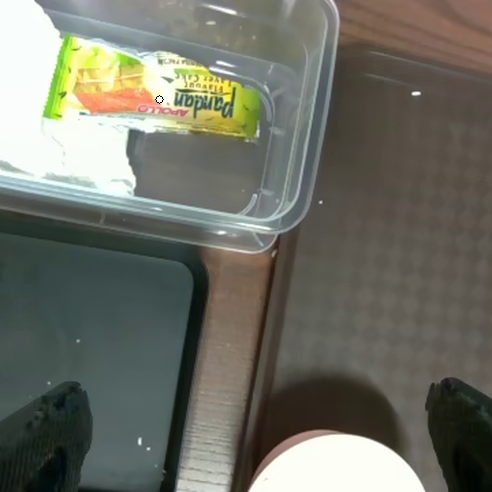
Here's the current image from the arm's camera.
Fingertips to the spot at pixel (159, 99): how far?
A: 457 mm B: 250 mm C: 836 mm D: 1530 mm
B: 250 mm
